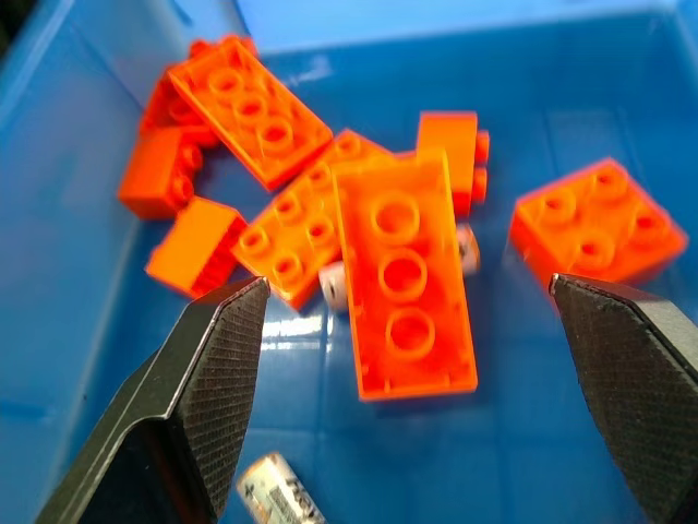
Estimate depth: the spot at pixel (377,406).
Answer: 5 in
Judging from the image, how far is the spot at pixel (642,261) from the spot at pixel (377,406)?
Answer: 3 in
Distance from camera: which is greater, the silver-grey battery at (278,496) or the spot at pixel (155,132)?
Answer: The spot at pixel (155,132)
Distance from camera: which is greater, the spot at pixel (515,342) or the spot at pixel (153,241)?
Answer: The spot at pixel (153,241)
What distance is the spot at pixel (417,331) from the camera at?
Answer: 4 in
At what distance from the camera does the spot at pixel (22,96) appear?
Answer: 5 in
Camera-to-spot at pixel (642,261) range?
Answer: 4 in
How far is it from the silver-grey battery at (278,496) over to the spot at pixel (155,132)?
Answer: 5 in
